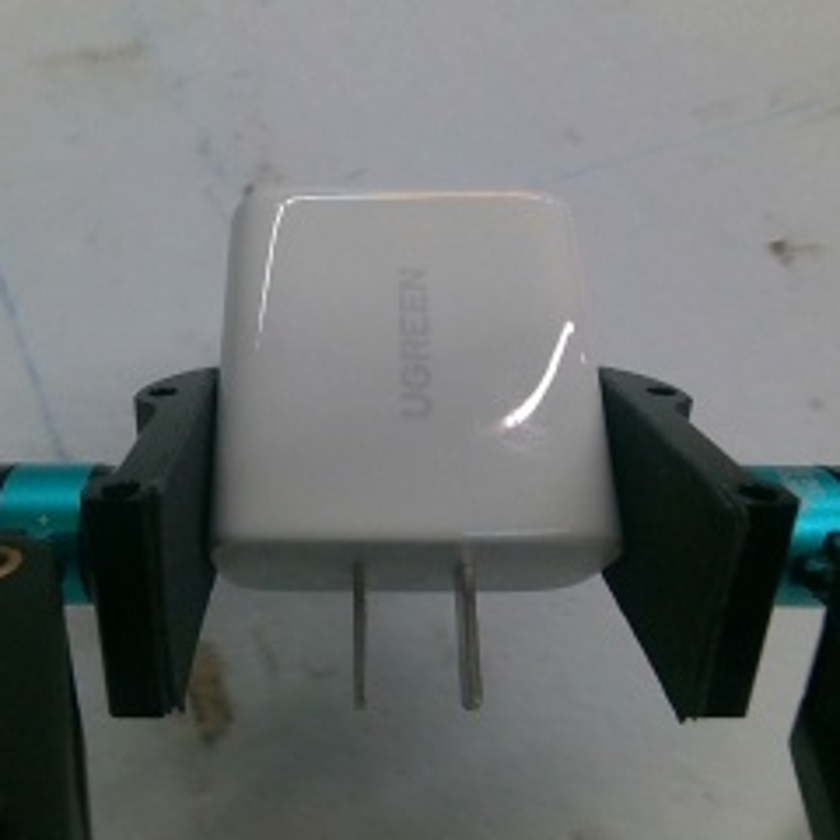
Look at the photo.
[request] Give me the range from the camera to the white charger seen at <414, 481>.
[reply] 4 inches
[request] I'm wondering whether the white charger seen at <414, 481> is less wide than 4 inches.
[reply] Yes
